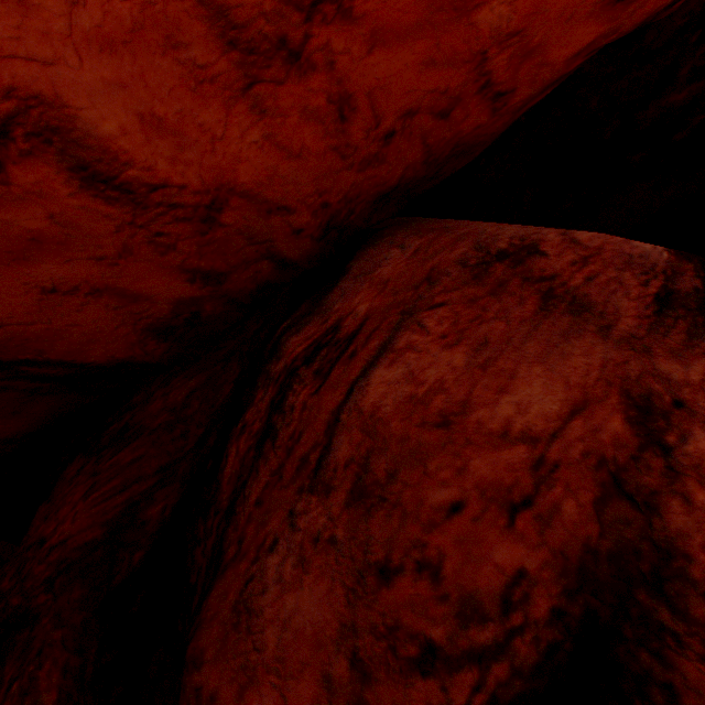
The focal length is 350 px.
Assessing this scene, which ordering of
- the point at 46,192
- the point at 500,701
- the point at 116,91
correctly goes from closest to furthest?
the point at 500,701
the point at 116,91
the point at 46,192

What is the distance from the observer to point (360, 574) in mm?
1529

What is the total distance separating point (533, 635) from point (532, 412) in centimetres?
89

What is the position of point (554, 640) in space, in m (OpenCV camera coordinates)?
(0.78, 1.11, 1.36)

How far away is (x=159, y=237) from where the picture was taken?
8.47ft

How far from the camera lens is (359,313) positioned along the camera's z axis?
2.70 meters

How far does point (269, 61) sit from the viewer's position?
1.96 metres

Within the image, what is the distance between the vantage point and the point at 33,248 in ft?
7.65

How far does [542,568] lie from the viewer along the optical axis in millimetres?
1401

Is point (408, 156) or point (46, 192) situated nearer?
point (46, 192)

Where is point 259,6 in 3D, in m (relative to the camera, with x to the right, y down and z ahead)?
(-0.46, -1.70, 1.73)

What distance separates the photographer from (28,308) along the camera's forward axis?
2639 millimetres

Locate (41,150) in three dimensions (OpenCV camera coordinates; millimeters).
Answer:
(-1638, -1064, 1855)

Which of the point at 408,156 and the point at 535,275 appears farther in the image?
the point at 408,156

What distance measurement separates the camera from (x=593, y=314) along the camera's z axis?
2084 millimetres

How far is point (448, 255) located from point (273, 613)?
2.58 m

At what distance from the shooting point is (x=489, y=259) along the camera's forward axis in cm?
265

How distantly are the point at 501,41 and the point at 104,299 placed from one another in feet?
11.2

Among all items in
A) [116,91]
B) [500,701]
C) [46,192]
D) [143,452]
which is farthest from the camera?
[143,452]

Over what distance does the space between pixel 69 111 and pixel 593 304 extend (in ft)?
10.0

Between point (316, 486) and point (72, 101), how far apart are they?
90.1 inches

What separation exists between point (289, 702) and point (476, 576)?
2.93 feet
